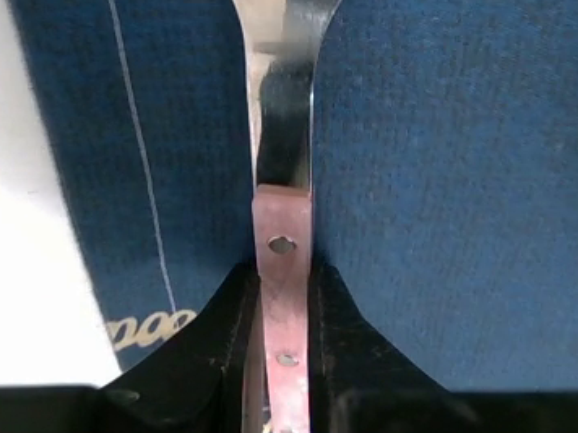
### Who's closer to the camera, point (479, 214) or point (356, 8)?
point (356, 8)

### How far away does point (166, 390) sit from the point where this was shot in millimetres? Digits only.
76

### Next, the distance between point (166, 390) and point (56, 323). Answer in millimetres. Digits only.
101

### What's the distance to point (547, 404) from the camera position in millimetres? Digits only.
32

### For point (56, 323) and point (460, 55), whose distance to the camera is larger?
point (56, 323)

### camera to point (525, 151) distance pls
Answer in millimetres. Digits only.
128

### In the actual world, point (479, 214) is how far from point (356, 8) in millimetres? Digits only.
58

